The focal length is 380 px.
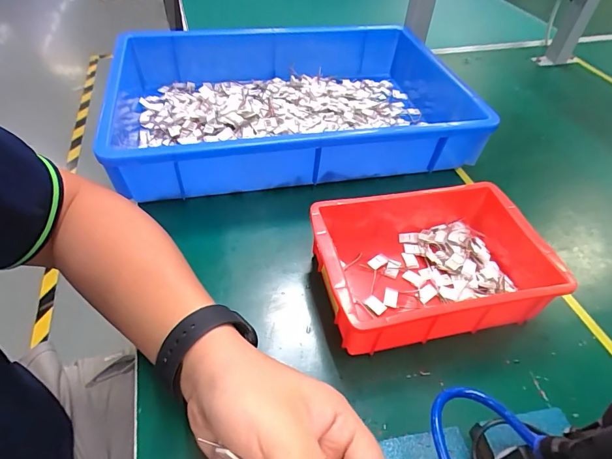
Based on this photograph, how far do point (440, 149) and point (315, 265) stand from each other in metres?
0.203

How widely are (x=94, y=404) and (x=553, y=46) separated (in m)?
0.902

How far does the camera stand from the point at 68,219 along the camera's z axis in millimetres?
303

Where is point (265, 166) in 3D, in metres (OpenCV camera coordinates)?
(-0.042, -0.065, 0.399)

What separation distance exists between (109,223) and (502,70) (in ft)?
2.206

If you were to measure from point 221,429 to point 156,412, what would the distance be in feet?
0.328

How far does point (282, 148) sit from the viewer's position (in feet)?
1.244

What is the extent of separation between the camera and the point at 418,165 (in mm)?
459

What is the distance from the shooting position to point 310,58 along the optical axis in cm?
58.7

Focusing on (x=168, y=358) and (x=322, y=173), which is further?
(x=322, y=173)

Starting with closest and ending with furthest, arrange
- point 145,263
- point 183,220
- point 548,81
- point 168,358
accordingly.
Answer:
point 168,358
point 145,263
point 183,220
point 548,81

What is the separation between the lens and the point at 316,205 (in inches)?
13.69

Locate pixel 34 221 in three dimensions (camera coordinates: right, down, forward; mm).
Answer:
(-200, -6, 283)

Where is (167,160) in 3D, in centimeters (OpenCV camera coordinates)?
(-13.0, -6.5, 35.9)

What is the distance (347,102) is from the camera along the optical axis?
1.714ft

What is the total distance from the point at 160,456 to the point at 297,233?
0.224 metres

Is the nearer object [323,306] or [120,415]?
[323,306]

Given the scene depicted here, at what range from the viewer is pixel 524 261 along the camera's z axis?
35.9 centimetres

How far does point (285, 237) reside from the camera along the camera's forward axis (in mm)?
399

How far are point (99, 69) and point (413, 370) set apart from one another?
1682 millimetres

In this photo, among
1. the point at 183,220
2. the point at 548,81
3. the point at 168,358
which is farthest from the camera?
the point at 548,81

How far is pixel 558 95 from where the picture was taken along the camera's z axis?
601mm
